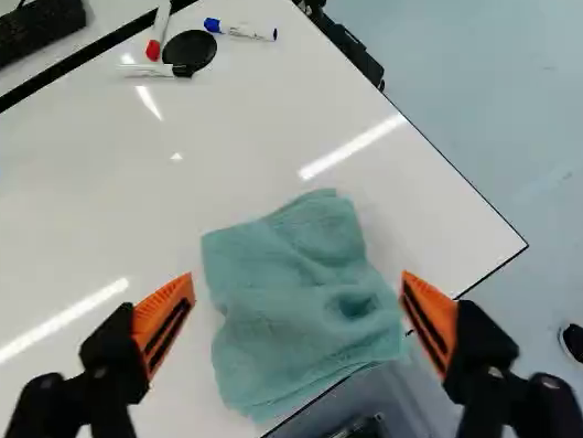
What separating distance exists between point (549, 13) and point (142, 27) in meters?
2.020

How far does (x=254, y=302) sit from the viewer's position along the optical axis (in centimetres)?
22.1

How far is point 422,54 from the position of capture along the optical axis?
132.7cm

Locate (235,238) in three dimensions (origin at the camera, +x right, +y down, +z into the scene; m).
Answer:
(-0.061, 0.022, 0.286)

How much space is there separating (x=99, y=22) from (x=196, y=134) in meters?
0.314

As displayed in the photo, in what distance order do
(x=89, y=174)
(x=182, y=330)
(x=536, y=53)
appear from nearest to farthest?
(x=182, y=330), (x=89, y=174), (x=536, y=53)

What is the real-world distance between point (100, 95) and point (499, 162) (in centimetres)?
139.0

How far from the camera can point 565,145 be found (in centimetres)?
111.8

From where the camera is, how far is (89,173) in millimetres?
366

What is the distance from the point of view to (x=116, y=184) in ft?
1.171

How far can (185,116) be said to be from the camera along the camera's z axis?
0.381m

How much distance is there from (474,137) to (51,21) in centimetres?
142.5

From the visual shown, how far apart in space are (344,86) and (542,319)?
1145mm

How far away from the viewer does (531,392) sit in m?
0.099

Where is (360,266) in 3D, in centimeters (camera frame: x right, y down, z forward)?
(7.2, 5.0, 27.4)

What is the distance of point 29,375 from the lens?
0.955 feet

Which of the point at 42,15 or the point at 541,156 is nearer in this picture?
the point at 42,15

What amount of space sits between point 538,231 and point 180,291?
135.2cm

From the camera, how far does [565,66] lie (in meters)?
1.239

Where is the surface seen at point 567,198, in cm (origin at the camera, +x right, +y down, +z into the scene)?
(112.9, -8.6, 105.0)

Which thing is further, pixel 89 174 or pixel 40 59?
pixel 40 59

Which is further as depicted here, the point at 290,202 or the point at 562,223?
the point at 562,223

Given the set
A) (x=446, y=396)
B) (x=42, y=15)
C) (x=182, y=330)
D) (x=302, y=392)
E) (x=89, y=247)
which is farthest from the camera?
(x=446, y=396)
